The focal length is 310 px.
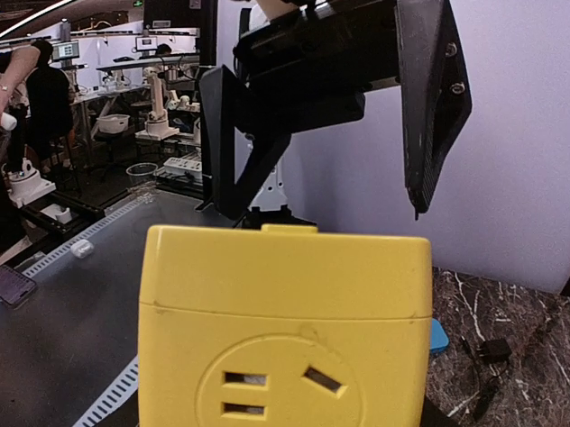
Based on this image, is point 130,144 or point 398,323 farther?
point 130,144

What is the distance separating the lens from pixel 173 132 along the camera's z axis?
51.38 inches

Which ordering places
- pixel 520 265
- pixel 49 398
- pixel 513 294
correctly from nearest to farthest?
1. pixel 49 398
2. pixel 513 294
3. pixel 520 265

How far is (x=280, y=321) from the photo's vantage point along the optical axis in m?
0.06

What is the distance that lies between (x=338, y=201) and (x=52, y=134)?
9.177 ft

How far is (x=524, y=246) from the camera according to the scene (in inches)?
22.80

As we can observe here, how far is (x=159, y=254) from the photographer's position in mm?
61

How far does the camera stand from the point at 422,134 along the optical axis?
89mm

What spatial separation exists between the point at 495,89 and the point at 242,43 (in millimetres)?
570

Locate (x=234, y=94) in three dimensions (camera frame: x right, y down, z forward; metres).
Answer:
(-0.026, -0.062, 0.151)

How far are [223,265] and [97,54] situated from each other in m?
4.10

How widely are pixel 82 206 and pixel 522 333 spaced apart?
1.09 meters

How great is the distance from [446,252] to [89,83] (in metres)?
3.89

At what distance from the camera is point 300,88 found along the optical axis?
0.16 meters

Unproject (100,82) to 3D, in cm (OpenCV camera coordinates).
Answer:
(-224.9, -161.2, 308.9)

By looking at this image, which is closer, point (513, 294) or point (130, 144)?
point (513, 294)

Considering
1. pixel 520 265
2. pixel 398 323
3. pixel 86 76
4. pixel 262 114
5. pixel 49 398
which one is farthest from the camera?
pixel 86 76

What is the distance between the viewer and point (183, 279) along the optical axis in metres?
0.06

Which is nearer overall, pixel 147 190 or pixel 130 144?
pixel 147 190

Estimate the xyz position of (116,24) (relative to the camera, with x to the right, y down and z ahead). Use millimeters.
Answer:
(-2454, -2785, 3491)

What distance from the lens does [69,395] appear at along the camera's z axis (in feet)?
1.00

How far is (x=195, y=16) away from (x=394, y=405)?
3.047 feet

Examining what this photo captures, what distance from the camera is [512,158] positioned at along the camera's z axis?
52.2 cm
